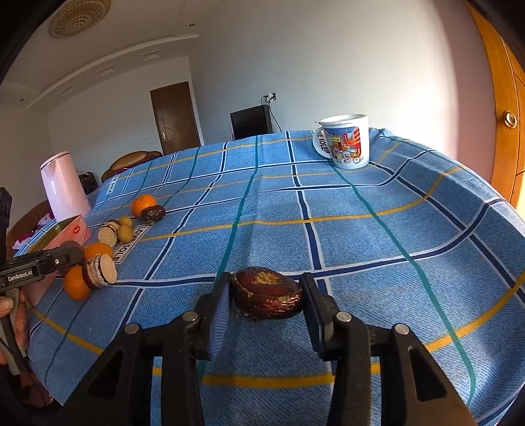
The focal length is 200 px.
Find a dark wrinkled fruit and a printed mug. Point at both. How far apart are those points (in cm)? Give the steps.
Dark wrinkled fruit: at (263, 293), depth ≈ 9.6 cm
Printed mug: at (341, 139), depth ≈ 31.4 cm
Difference in the image plane ≈ 23.0 cm
Depth difference = 31.4 - 9.6 = 21.8 cm
Straight-line distance = √(difference in the image plane² + depth difference²) = √(23.0² + 21.8²) = 31.7 cm
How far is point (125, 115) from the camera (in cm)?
297.9
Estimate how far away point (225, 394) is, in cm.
7.4
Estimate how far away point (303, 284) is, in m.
0.103
